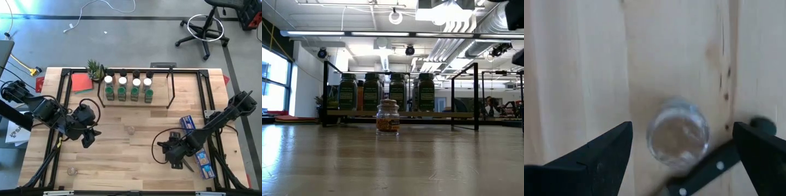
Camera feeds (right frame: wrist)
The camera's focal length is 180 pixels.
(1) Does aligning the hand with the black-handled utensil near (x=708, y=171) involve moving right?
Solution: yes
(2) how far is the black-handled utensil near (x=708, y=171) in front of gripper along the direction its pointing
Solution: The black-handled utensil near (x=708, y=171): 2.2 centimetres.
